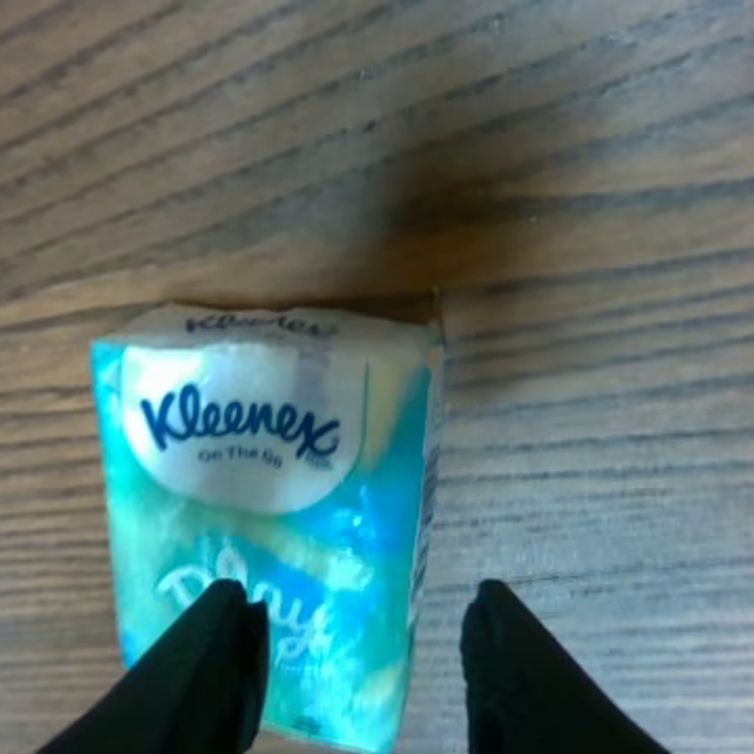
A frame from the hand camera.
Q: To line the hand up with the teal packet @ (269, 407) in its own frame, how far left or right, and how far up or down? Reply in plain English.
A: To line the gripper up with the teal packet @ (269, 407) in its own frame, it should move 10 mm left and 25 mm up.
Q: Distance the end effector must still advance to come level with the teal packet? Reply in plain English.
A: Depth-wise, along the approach, the teal packet lies in front of the fingers by 15 mm.
